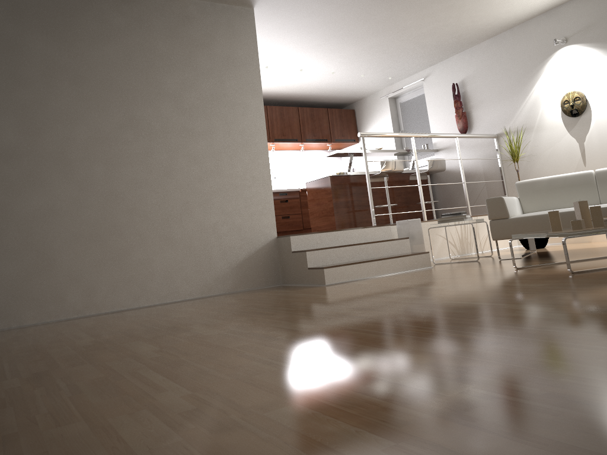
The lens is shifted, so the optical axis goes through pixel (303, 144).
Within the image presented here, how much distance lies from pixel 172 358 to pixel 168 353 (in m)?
0.12

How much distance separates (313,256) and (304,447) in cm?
360

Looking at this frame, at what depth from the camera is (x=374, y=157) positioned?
9184 mm

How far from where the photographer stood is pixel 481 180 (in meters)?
7.21

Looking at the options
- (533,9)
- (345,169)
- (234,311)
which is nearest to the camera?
(234,311)

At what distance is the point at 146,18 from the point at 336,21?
2189 mm

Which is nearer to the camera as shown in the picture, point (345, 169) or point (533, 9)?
point (533, 9)

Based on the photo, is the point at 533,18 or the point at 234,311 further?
the point at 533,18

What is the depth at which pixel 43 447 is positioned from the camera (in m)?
1.13

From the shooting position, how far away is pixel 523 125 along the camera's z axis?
608cm

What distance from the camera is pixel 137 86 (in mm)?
4579

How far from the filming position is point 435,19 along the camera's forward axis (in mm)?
6217

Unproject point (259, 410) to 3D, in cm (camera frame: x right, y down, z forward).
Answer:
(-10, 62, 122)

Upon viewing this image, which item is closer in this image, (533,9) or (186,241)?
(186,241)

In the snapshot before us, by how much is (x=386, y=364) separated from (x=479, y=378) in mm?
311

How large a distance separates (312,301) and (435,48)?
496 cm

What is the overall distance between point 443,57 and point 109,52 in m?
4.93

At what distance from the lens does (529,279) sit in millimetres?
3100

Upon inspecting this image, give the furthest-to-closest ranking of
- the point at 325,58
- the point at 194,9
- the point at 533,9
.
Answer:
the point at 325,58 → the point at 533,9 → the point at 194,9

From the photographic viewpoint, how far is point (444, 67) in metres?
7.79

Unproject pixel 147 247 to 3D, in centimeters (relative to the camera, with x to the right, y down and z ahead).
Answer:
(-130, 86, 433)

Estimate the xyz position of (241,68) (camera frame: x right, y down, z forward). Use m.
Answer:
(-0.62, -0.76, 5.16)

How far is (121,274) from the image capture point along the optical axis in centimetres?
418
